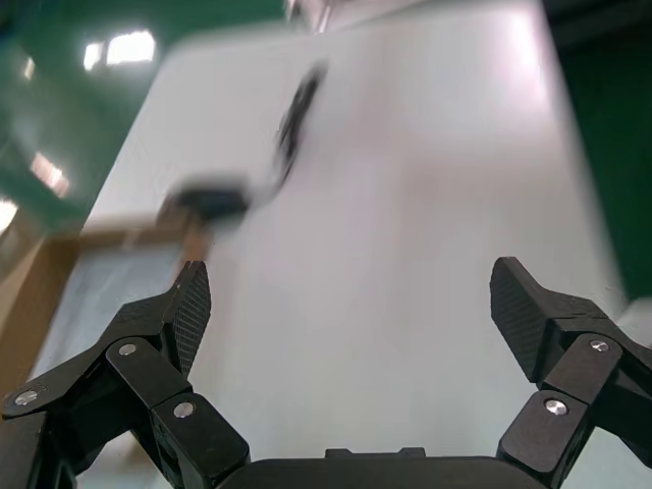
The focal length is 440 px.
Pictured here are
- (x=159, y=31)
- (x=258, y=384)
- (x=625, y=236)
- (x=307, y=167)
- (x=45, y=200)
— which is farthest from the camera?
(x=159, y=31)

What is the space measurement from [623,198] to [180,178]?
4.648 ft

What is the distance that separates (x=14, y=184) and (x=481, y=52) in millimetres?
2032

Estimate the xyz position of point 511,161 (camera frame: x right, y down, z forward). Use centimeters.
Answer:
(20.7, -9.2, 49.5)

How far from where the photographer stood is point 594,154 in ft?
4.99

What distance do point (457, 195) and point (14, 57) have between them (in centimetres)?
297.9

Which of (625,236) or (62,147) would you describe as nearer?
(625,236)

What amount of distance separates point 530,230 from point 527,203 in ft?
0.11

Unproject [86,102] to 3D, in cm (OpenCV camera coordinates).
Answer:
(-120.3, -71.2, 220.0)

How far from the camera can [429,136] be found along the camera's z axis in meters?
0.54

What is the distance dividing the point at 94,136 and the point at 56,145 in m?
0.18

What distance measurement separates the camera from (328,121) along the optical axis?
589mm

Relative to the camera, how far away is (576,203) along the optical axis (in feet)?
1.46

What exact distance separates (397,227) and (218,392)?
24.1 cm

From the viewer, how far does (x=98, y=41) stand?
253.8cm

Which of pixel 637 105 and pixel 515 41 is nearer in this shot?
pixel 515 41

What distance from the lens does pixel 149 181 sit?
575mm

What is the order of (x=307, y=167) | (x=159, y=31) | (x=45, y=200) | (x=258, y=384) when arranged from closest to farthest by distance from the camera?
(x=258, y=384) → (x=307, y=167) → (x=45, y=200) → (x=159, y=31)

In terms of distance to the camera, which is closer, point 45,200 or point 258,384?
point 258,384

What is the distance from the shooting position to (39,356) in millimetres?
455

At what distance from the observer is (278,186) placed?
534 millimetres

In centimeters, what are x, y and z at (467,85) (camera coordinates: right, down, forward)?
(18.4, -20.9, 58.3)

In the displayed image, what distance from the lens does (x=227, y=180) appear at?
0.55 metres
